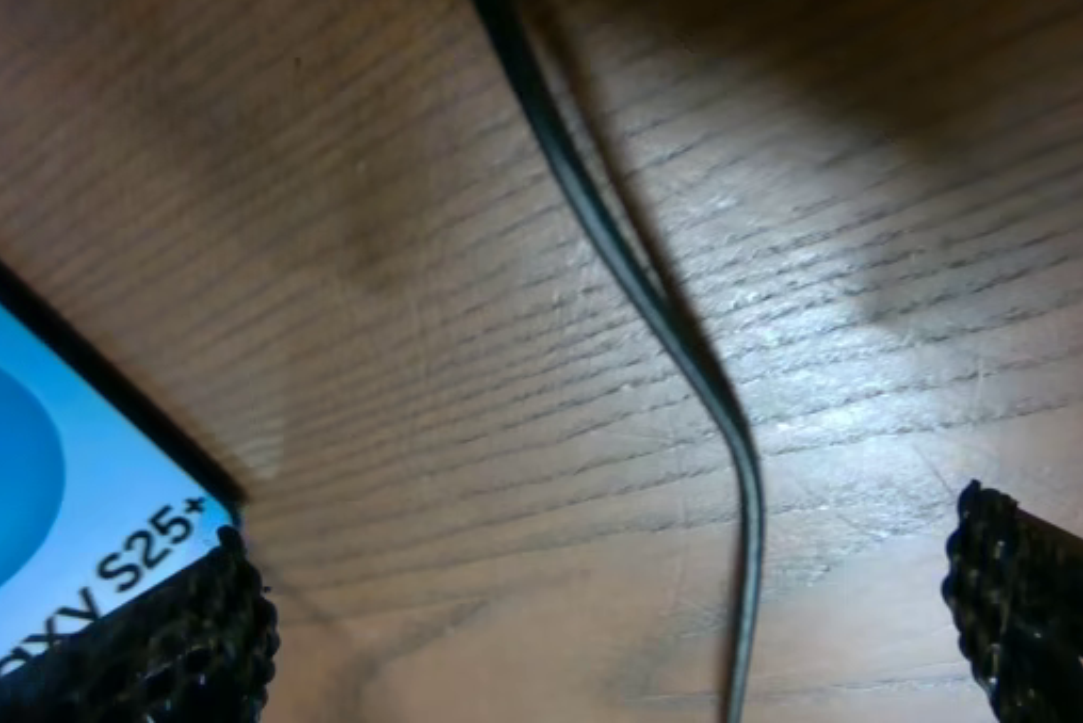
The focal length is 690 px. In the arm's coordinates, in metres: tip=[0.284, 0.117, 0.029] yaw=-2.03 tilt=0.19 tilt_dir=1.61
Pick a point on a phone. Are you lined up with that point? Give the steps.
Phone: at (71, 500)
Spot straight below the gripper: (622, 409)
Gap right in the image: about -0.120 m
Gap up in the image: about -0.029 m
Image right, in the arm's axes = (cos(yaw), sin(yaw)) = (cos(-2.03), sin(-2.03)) = (-0.443, -0.896)
Image up, in the arm's axes = (-sin(yaw), cos(yaw)) = (0.896, -0.443)
Move = gap right * image right + gap up * image up = -0.120 * (-0.443, -0.896) + (-0.029) * (0.896, -0.443) = (0.027, 0.120) m
Target = tip + move = (0.284, 0.117) + (0.027, 0.120) = (0.311, 0.237) m
Distance to move = sqrt(0.027^2 + 0.120^2) = 0.123 m
Lined up (within 0.02 m)? 0.123 >= 0.02, so no
